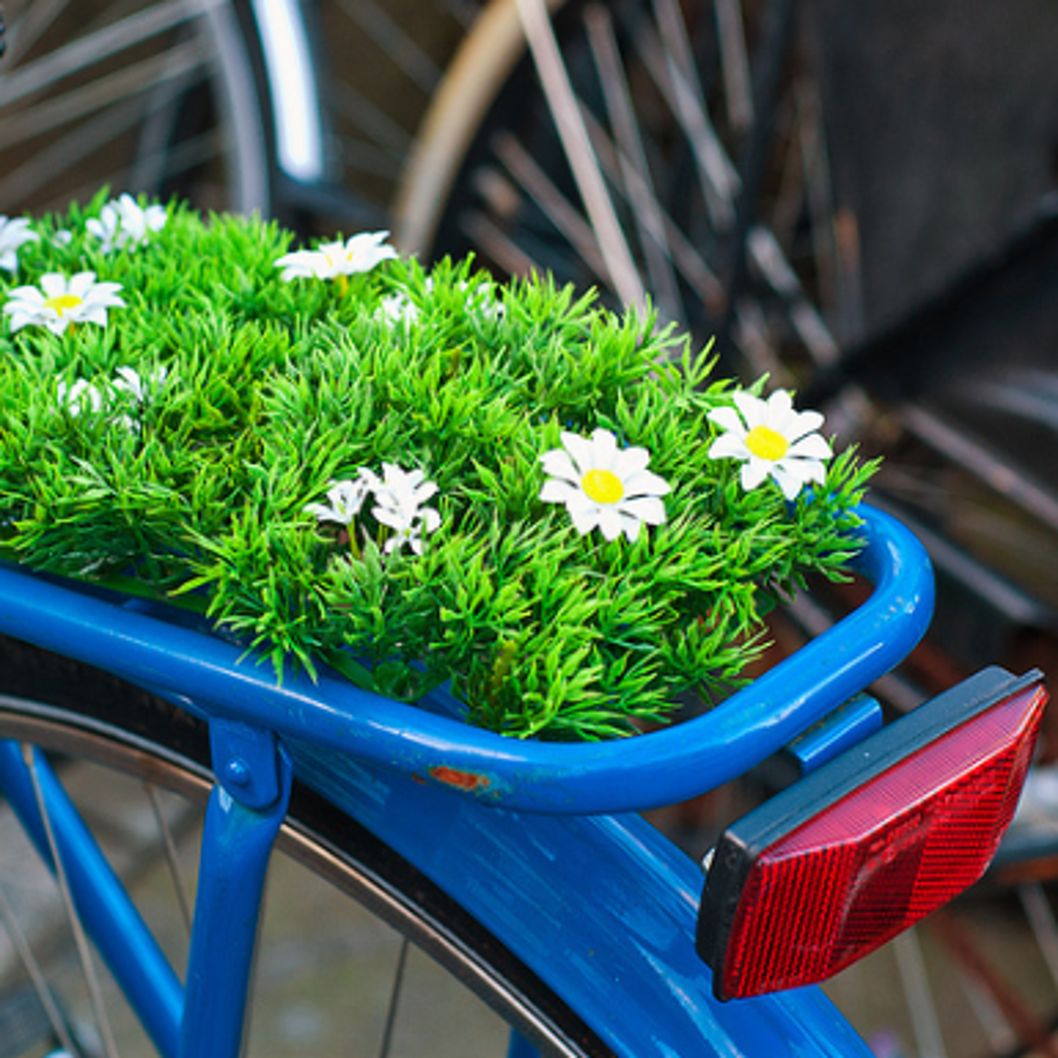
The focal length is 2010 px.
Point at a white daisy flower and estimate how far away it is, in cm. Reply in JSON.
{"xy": [603, 485], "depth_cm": 50.4}
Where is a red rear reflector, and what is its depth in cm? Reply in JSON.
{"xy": [869, 839], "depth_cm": 47.8}
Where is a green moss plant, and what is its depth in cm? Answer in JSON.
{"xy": [331, 454], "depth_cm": 52.1}
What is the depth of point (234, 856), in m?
0.537
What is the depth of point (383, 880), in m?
0.579
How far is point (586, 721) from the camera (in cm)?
48.5
